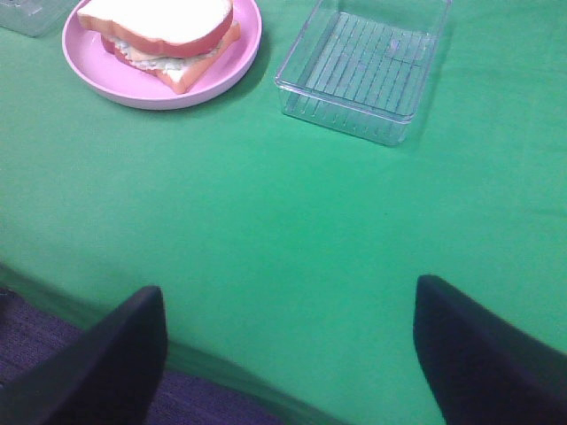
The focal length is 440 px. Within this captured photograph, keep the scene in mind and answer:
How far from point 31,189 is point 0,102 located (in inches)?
4.68

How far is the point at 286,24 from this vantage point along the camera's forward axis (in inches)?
20.20

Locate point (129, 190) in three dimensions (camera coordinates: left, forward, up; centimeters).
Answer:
(13.8, 39.8, 0.5)

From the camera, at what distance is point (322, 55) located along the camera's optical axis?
1.604ft

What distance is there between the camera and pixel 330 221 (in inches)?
15.13

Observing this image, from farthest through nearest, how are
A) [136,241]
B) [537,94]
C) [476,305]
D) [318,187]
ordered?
[537,94] > [318,187] > [136,241] > [476,305]

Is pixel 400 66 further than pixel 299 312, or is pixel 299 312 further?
pixel 400 66

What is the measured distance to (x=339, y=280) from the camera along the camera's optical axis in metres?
0.357

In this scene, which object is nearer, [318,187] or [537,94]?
[318,187]

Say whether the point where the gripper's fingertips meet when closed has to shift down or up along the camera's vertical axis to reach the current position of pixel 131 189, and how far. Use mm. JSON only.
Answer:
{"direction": "up", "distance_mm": 38}

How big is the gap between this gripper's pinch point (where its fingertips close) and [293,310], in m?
0.232

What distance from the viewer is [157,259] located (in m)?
0.365

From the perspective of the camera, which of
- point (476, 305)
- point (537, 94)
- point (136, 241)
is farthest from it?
point (537, 94)

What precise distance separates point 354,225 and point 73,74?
1.092 feet

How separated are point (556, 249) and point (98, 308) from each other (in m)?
0.376

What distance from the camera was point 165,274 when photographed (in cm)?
35.9

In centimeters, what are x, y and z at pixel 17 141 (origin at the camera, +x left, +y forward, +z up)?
(25.3, 42.6, 5.3)

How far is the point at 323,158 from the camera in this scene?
1.373 feet

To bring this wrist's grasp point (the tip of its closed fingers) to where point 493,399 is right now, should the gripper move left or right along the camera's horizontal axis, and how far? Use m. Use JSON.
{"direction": "right", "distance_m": 0.038}

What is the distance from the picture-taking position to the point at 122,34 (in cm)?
43.5

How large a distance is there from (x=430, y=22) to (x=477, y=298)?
0.324m

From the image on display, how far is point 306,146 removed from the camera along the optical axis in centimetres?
42.5

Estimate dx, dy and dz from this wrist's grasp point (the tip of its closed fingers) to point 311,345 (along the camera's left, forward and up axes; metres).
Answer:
(-0.021, 0.211, -0.080)

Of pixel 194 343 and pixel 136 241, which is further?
pixel 136 241

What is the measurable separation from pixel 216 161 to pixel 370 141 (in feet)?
0.490

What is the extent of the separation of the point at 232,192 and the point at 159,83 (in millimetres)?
150

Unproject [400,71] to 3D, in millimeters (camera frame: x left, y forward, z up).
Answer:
(-125, 478, 135)
